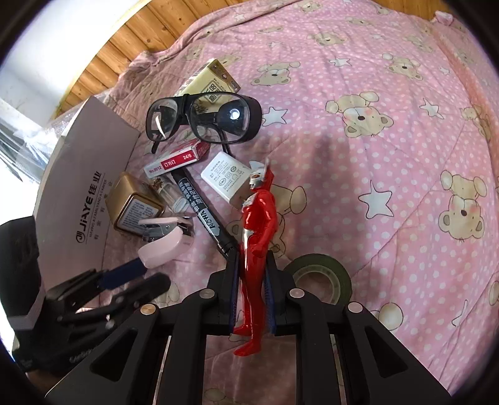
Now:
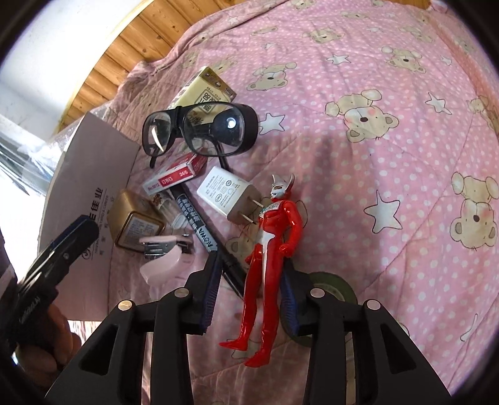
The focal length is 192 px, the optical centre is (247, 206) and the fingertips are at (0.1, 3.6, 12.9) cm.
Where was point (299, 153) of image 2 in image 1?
[299, 145]
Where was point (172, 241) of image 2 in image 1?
[173, 223]
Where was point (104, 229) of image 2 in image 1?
[100, 213]
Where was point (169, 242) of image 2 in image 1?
[169, 223]
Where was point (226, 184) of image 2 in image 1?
[231, 170]
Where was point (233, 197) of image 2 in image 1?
[237, 182]
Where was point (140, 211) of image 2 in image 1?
[141, 193]
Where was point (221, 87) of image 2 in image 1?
[227, 79]
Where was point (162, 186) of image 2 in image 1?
[164, 169]
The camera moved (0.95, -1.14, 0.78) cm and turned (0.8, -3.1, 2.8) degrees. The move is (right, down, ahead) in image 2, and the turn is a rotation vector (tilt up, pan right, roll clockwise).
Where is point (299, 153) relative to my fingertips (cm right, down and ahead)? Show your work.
Same point in image 1: (299, 145)
Lens distortion: small
With the camera's turn undone = (299, 145) rotated by (-0.8, 3.1, -2.8) degrees = (307, 144)
Shift in y = 144 − 153 = -9 px, too small to triangulate
Depth by eye ≈ 15.4 cm
Right of the camera ≈ 4.4 cm
Down from the camera ≈ -4.4 cm
From the fingertips = (right, down, depth) − fingertips = (4.4, -4.4, 15.4) − (0.1, 3.6, 12.9) = (4.3, -8.0, 2.5) cm
Between the fingers? no
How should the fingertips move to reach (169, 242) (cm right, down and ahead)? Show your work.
Same point in image 1: (169, 223)
Lens distortion: small
With the camera's turn undone = (169, 223) rotated by (-0.8, 3.1, -2.8) degrees = (182, 229)
Shift in x = 182 − 169 = 13 px
Pixels from centre = 182 − 247 = -65 px
Depth = (focal length × move right − pixels from centre × move ahead) ÷ shift = (192 × 0.95 − (-65) × 0.78) ÷ 13 = (182.4 − (-50.7)) ÷ 13 = 233.1 ÷ 13 = 17.9 cm
Right of the camera ≈ -7.8 cm
Down from the camera ≈ 3.6 cm
From the fingertips = (right, down, depth) − fingertips = (-7.8, 3.6, 17.9) − (0.1, 3.6, 12.9) = (-7.9, 0.0, 5.0) cm
Between the fingers? no
